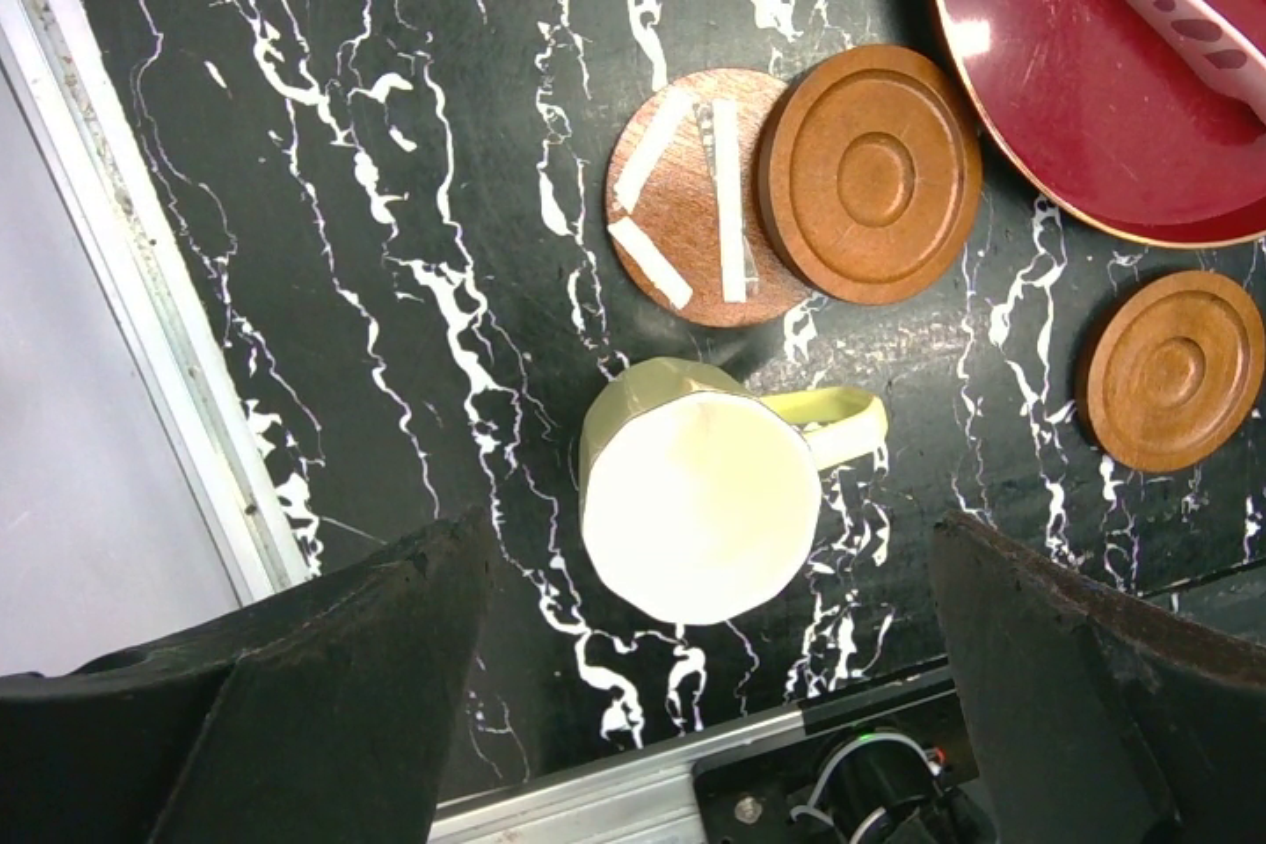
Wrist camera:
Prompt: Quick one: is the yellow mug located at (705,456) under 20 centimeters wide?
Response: yes

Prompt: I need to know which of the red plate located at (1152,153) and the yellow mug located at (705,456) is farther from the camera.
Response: red plate

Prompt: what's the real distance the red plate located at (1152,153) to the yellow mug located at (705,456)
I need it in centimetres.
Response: 28.8

